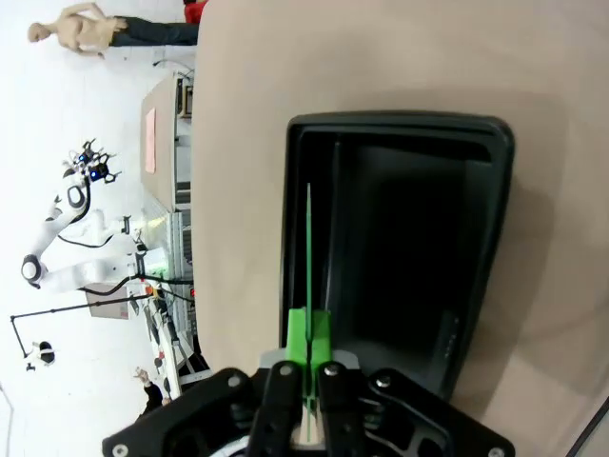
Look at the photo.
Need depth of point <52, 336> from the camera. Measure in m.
2.25m
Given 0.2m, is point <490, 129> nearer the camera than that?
Yep
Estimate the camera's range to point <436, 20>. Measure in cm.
14cm
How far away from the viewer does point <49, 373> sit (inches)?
89in
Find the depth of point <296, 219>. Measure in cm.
21cm
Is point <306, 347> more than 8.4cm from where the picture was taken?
Yep
